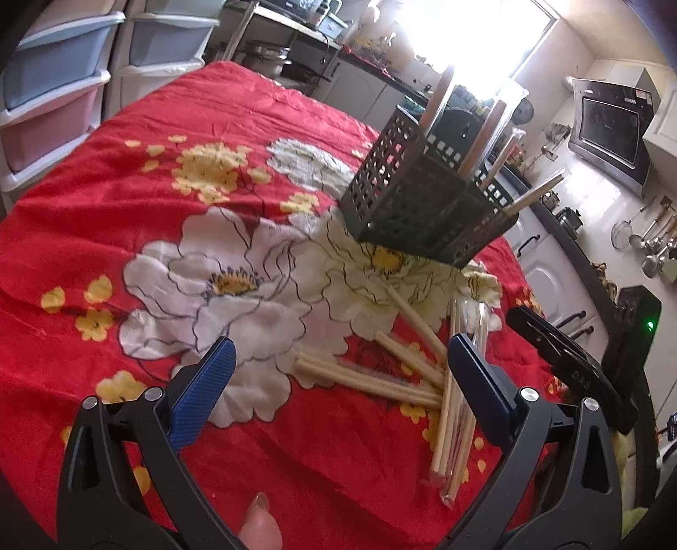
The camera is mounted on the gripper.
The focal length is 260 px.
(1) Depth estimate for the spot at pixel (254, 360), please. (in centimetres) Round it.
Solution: It's roughly 13 cm from the lens.
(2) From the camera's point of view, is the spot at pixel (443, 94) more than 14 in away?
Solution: nope
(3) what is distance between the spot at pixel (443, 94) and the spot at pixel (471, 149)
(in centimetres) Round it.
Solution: Around 6 cm.
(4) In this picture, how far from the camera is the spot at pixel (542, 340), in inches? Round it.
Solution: Its depth is about 6 in.
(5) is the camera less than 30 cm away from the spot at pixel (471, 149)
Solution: yep
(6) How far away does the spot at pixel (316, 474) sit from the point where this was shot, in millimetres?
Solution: 100 mm, roughly.
